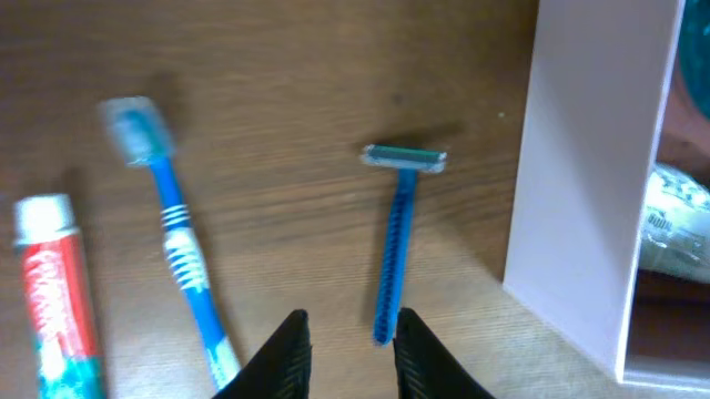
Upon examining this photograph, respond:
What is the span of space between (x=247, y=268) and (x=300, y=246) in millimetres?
34

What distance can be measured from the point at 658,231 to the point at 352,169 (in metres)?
0.166

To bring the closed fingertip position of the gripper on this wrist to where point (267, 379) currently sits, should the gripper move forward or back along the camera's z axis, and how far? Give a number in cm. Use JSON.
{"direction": "back", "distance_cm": 3.5}

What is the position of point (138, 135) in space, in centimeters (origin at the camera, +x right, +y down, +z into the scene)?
(-11.1, -3.3, 18.3)

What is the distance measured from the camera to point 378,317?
211 mm

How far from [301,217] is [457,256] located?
96mm

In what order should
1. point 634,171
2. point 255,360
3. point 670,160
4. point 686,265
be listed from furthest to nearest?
point 670,160, point 686,265, point 634,171, point 255,360

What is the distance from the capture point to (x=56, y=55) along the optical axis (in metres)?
0.199

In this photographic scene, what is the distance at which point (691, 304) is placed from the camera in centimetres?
21.1

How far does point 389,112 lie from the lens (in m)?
0.206

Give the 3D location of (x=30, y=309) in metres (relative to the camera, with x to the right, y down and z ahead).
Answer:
(-0.194, 0.065, 0.212)

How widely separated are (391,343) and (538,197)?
0.120 meters

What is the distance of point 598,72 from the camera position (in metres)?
0.148

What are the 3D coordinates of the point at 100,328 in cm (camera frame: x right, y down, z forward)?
(-15.4, 7.7, 21.4)

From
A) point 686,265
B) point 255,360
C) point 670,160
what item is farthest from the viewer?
point 670,160

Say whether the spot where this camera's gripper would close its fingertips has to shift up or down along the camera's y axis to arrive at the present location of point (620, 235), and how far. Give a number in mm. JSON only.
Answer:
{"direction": "up", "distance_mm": 21}

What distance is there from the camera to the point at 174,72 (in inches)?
7.92

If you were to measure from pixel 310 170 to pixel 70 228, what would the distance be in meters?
0.136

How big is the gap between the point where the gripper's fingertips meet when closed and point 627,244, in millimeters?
105

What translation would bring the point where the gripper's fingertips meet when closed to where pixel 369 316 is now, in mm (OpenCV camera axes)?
(9, 37, 122)

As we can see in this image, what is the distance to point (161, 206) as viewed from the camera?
208mm

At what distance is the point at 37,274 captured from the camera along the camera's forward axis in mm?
189

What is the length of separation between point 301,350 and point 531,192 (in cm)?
16.0

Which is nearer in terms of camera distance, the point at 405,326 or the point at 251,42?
the point at 405,326

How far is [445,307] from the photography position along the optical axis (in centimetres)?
21.8

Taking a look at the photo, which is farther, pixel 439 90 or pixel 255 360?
pixel 439 90
